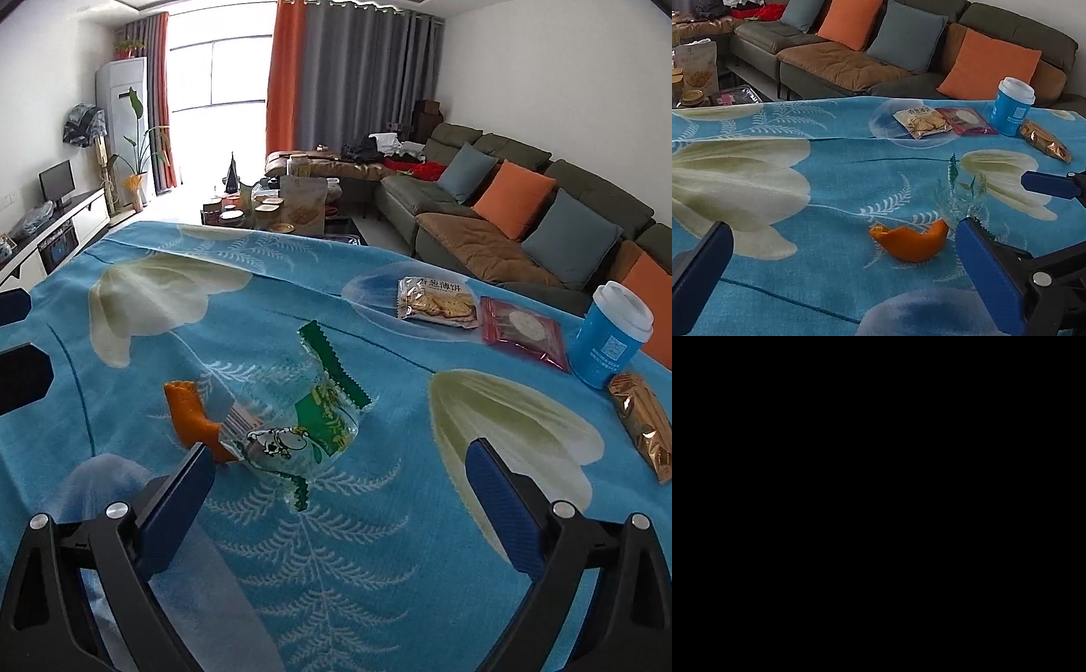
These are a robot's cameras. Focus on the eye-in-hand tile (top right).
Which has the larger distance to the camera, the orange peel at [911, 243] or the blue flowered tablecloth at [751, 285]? The orange peel.
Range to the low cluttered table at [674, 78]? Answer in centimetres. 69.0 centimetres.
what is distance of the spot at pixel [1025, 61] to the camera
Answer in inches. 45.2 inches.
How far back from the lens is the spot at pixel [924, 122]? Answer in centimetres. 34.3 centimetres.
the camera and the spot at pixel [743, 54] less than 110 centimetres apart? No.
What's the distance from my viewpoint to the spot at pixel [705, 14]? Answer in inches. 72.3 inches.
